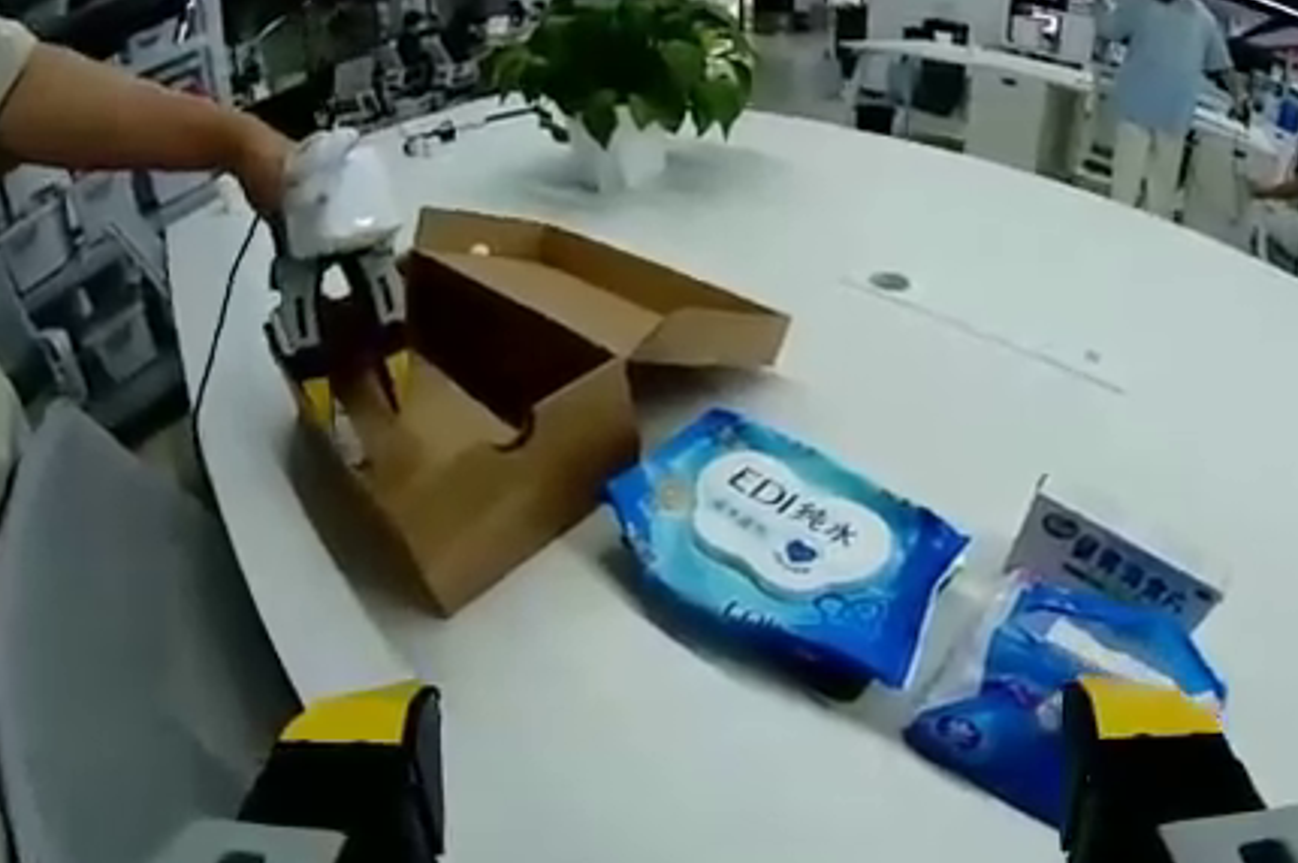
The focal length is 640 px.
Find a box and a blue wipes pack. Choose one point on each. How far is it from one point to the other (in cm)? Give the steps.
Box: at (1085, 544), depth ≈ 28.8 cm
Blue wipes pack: at (768, 538), depth ≈ 31.3 cm
Difference across the image ≈ 16.2 cm
Depth difference = 31.3 - 28.8 = 2.5 cm
Straight-line distance = √(difference across the image² + depth difference²) = √(16.2² + 2.5²) = 16.4 cm
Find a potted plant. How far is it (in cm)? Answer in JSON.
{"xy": [614, 70], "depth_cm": 71.0}
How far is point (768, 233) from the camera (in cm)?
71.3
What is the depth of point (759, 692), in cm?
28.3
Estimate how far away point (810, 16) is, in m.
5.299
